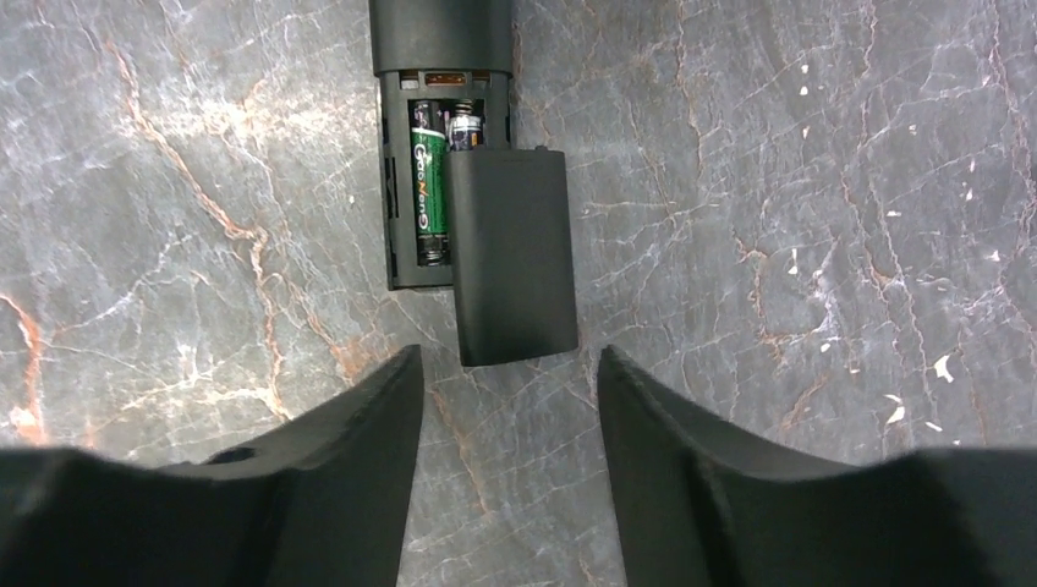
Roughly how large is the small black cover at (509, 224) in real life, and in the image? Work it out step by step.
Actual size ≈ 6.0 cm
Endpoints: (503, 150), (520, 359)
Size in pixels = √((520 - 503)² + (359 - 150)²) = 210 px
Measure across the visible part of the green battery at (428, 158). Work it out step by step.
Actual size ≈ 4.5 cm
Endpoints: (428, 100), (430, 264)
Size in pixels = √((430 - 428)² + (264 - 100)²) = 164 px
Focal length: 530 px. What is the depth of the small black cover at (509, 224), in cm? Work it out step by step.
Distance from the camera = focal length × actual size / size in pixels = 530 × 6.0 / 210 = 15.1 cm
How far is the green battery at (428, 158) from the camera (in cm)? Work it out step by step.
Distance from the camera = focal length × actual size / size in pixels = 530 × 4.5 / 164 = 14.5 cm
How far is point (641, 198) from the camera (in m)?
0.17
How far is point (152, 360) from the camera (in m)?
0.15
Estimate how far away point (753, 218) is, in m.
0.18
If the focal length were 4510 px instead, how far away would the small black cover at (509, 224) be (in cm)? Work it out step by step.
Distance from the camera = focal length × actual size / size in pixels = 4510 × 6.0 / 210 = 128.9 cm
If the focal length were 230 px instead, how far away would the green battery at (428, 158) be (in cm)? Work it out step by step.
Distance from the camera = focal length × actual size / size in pixels = 230 × 4.5 / 164 = 6.3 cm
